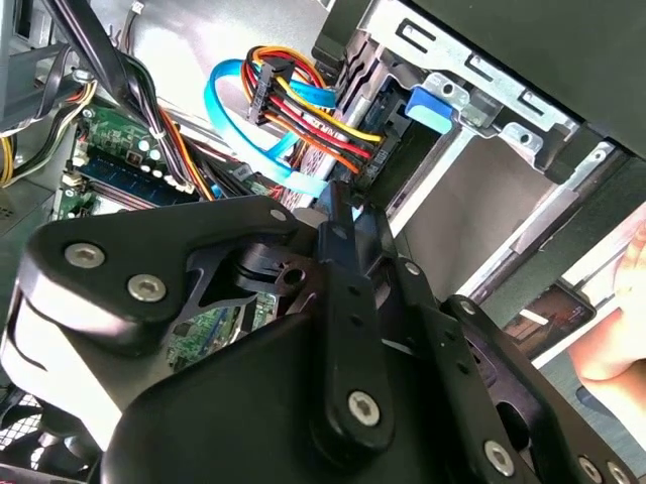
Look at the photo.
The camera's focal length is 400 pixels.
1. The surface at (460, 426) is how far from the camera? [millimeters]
70 mm
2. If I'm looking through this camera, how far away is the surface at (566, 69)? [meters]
0.120 m
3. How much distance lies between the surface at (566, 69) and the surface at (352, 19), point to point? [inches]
2.6 in
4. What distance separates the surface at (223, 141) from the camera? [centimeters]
30.6 cm
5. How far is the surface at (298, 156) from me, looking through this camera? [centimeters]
23.6 cm
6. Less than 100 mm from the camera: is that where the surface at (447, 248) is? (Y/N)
N
